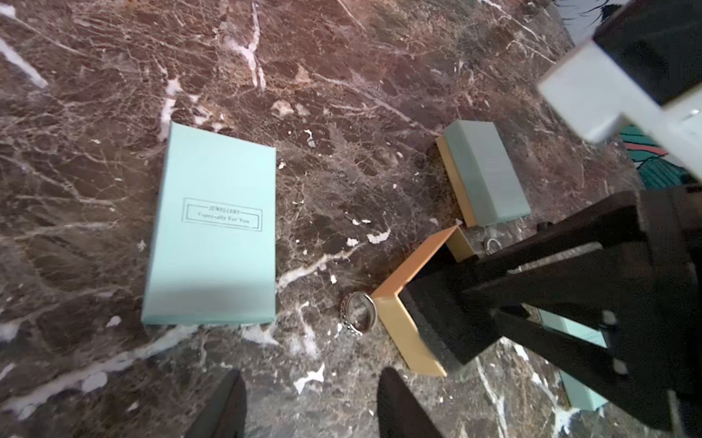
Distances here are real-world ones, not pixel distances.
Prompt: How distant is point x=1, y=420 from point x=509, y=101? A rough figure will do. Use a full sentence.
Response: Taking depth into account, point x=509, y=101 and point x=1, y=420 are 47 centimeters apart.

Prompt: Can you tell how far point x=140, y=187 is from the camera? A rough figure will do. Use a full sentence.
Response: The depth at point x=140, y=187 is 14 centimeters.

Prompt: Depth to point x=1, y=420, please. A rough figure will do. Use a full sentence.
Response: The depth at point x=1, y=420 is 10 centimeters.

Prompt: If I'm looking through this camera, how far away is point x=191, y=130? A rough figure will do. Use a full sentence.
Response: The camera's distance to point x=191, y=130 comes out to 14 centimeters.

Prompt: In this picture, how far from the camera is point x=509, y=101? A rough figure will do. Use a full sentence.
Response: Point x=509, y=101 appears at a camera distance of 40 centimeters.

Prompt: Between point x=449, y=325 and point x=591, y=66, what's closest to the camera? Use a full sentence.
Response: Of point x=449, y=325 and point x=591, y=66, the shallower in depth is point x=591, y=66.

